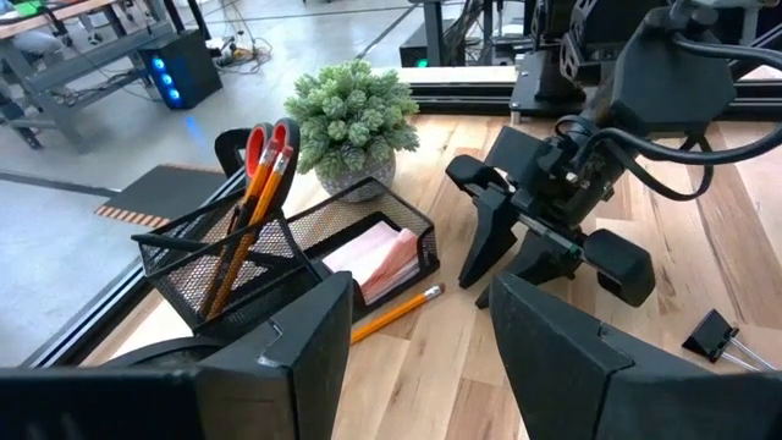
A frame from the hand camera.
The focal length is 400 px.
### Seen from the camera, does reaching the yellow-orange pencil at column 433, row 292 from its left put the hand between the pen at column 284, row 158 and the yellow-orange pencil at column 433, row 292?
yes

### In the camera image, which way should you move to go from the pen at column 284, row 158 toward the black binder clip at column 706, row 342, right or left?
right

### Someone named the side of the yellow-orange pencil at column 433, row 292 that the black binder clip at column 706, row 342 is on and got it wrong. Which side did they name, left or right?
left

